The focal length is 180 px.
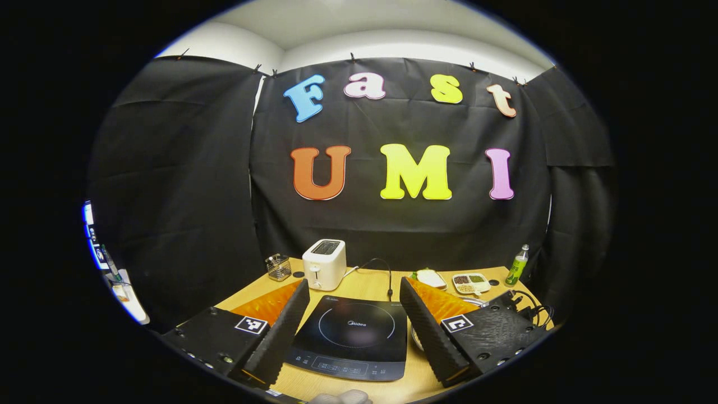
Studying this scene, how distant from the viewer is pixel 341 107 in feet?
2.650

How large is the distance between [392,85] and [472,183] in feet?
2.328

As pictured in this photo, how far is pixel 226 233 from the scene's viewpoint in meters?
0.715

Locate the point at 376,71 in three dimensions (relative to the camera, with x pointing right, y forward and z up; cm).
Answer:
(10.6, 75.0, 86.4)

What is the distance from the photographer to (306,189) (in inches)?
33.78

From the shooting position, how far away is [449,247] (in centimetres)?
76.9

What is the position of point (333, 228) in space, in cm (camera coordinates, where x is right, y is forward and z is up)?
(-11.6, 85.3, -13.2)

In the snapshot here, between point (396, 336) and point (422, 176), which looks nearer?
point (396, 336)

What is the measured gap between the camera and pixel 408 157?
785 millimetres

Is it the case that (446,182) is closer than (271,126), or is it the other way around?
(446,182)

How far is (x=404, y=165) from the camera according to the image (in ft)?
2.595

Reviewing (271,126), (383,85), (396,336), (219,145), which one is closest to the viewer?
(396,336)

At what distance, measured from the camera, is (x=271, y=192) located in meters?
0.885

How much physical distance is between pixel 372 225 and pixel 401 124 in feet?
1.887

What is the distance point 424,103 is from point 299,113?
0.681 meters

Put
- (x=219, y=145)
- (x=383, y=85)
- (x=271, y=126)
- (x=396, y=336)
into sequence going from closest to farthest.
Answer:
(x=396, y=336) → (x=219, y=145) → (x=383, y=85) → (x=271, y=126)

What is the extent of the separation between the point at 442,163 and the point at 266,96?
1144 millimetres

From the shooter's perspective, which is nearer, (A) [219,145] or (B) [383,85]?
(A) [219,145]

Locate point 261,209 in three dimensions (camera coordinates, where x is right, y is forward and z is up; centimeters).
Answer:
(-54.1, 90.3, -2.8)

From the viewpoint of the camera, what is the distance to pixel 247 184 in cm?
83.1

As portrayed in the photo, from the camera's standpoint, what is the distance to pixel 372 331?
0.316 metres

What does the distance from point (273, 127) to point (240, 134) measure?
7.99 inches

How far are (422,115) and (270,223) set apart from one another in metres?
1.037
